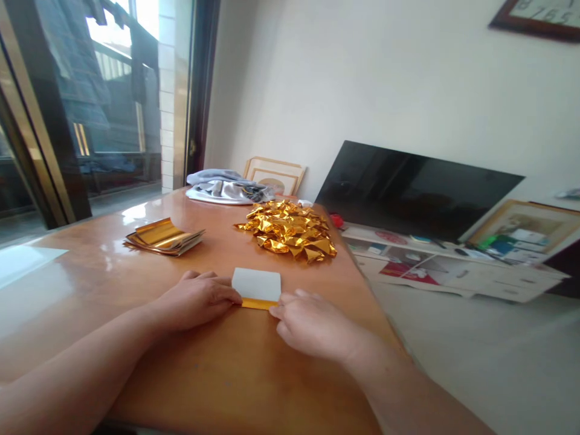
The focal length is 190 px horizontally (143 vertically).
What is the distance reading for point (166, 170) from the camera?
1.415 meters

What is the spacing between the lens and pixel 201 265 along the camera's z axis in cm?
43.1

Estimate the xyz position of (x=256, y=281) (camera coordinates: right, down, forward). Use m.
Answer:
(-0.075, 0.184, 0.403)

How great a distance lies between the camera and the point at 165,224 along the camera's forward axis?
0.506 metres

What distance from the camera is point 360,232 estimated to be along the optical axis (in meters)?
1.623

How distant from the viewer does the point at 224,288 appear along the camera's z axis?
0.969 ft

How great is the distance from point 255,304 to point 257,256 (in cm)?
19.3

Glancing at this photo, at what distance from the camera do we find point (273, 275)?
17.00 inches

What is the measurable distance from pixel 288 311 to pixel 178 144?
1.513 m

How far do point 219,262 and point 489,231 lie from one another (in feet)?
7.894

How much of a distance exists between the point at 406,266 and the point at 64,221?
234.7 cm

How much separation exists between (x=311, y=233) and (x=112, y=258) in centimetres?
53.2

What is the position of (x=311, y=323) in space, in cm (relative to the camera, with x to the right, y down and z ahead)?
(2.5, 17.4, 23.5)

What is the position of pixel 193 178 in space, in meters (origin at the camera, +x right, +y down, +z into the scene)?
(-0.520, -0.277, 0.987)

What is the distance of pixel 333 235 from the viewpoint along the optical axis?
79.3 cm

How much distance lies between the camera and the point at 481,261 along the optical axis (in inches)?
68.63

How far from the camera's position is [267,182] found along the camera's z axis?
5.376 ft

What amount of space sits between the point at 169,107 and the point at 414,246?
2.160 meters
